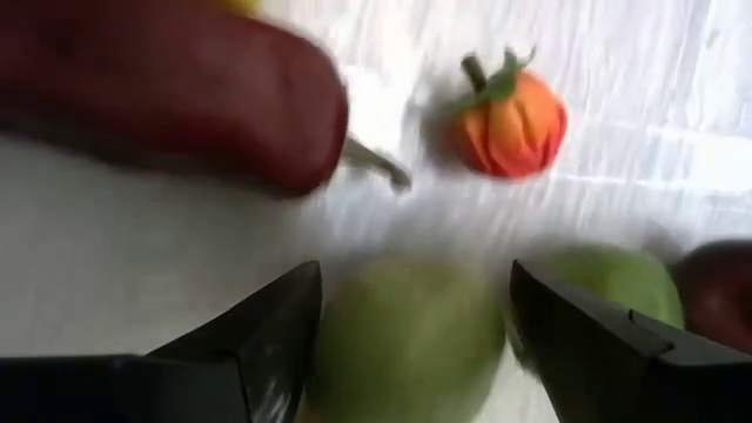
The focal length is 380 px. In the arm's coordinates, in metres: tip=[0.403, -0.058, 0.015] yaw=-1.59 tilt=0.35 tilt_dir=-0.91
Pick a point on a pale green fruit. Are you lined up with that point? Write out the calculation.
Pale green fruit: pixel (405, 335)
Going straight down, the gripper lands at: (414, 278)
Gap right in the image ≈ -0.010 m
Gap up in the image ≈ -0.006 m
Image right, in the arm's axes = (cos(yaw), sin(yaw)) = (cos(-1.59), sin(-1.59)) = (-0.019, -1.000)
Image up, in the arm's axes = (-sin(yaw), cos(yaw)) = (1.000, -0.019)
Move = gap right × image right + gap up × image up = -0.010 × (-0.019, -1.000) + (-0.006) × (1.000, -0.019) = (-0.006, 0.010) m
Goal = tip + move = (0.403, -0.058) + (-0.006, 0.010) = (0.397, -0.048) m
Length of the move = √((-0.006)² + 0.010²) = 0.012 m
Lined up (within 0.02 m)? 0.012 < 0.02, so yes
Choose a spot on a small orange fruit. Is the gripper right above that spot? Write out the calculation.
Small orange fruit: pixel (514, 121)
Going straight down, the gripper lands at: (414, 278)
Gap right in the image ≈ 0.023 m
Gap up in the image ≈ 0.043 m
Image right, in the arm's axes = (cos(yaw), sin(yaw)) = (cos(-1.59), sin(-1.59)) = (-0.019, -1.000)
Image up, in the arm's axes = (-sin(yaw), cos(yaw)) = (1.000, -0.019)
Move = gap right × image right + gap up × image up = 0.023 × (-0.019, -1.000) + 0.043 × (1.000, -0.019) = (0.043, -0.024) m
Goal = tip + move = (0.403, -0.058) + (0.043, -0.024) = (0.446, -0.082) m
Length of the move = √(0.043² + (-0.024)²) = 0.049 m
Lined up (within 0.02 m)? 0.049 ≥ 0.02, so no
